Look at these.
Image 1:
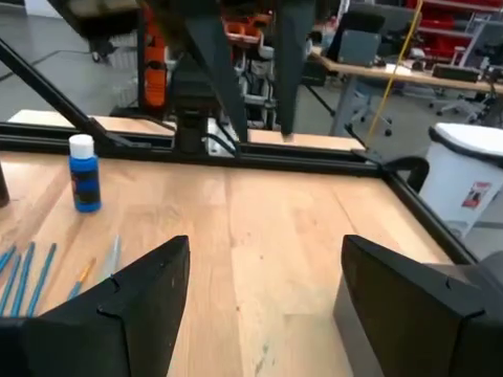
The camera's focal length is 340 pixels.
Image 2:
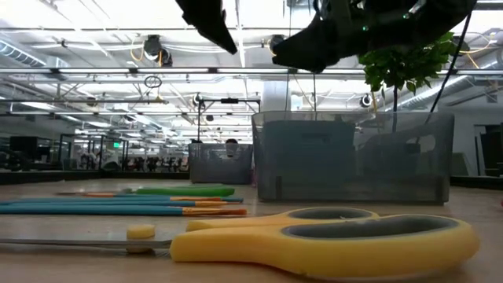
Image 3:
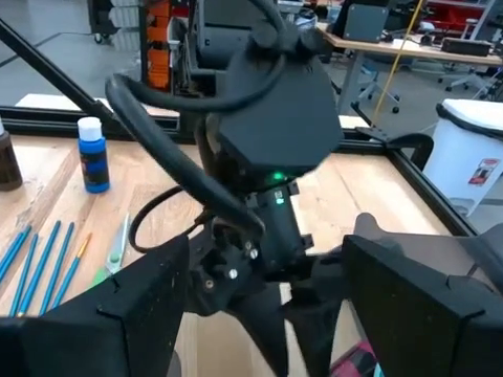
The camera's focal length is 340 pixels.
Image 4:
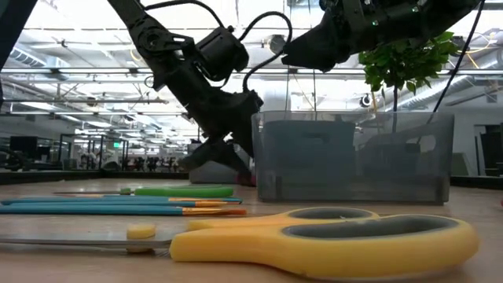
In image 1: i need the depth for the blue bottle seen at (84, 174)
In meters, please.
0.403 m.
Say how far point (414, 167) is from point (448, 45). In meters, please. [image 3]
2.034 m.
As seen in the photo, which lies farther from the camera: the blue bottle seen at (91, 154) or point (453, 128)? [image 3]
Point (453, 128).
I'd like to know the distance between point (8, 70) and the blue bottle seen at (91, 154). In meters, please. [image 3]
3.349 m.
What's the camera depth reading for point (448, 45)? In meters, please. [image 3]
2.173 m.
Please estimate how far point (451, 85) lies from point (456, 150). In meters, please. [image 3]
3.007 m.
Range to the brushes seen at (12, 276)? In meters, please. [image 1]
0.326 m.
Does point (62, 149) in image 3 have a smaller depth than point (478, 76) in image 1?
Yep.
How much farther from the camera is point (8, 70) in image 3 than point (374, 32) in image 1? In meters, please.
0.857 m.
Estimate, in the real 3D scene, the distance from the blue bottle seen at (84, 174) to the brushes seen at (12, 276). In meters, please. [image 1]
0.137 m.
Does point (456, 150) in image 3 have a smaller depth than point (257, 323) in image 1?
Nope.
